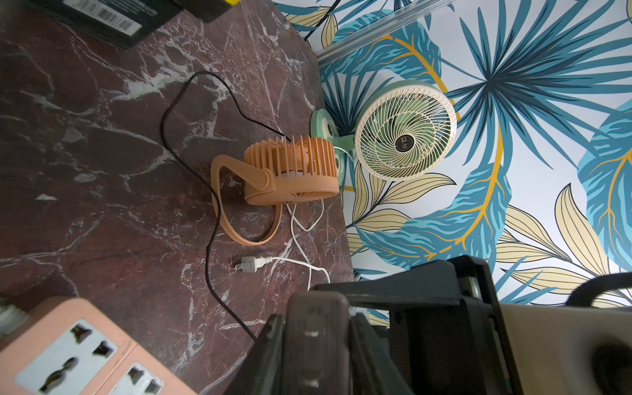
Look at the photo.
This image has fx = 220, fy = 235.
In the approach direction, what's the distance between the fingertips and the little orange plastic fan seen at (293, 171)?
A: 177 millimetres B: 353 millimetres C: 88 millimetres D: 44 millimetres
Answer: A
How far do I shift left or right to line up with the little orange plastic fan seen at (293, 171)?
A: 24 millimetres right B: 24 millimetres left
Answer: B
